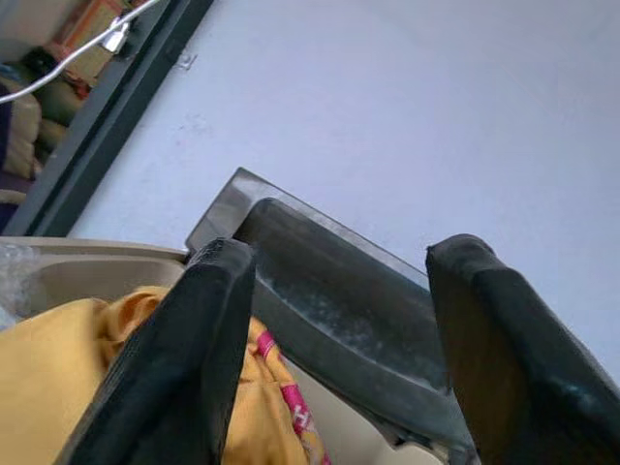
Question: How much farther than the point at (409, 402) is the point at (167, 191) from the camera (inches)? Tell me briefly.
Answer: Around 12.7 inches deeper.

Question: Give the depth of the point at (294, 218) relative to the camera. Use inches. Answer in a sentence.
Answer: Its depth is about 19.3 inches.

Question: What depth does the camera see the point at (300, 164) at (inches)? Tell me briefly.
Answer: Depth: 26.7 inches.

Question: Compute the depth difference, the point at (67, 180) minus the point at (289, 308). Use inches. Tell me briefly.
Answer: 10.8 inches farther.

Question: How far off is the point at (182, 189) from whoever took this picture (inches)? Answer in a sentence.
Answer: That's 28.9 inches.

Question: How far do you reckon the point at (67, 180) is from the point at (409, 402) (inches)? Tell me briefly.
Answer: Around 28.0 inches, point to point.

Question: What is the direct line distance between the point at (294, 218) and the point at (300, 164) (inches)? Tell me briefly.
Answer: Estimated: 8.3 inches.

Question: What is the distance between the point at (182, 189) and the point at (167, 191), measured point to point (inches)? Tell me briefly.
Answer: Best guess: 1.3 inches.

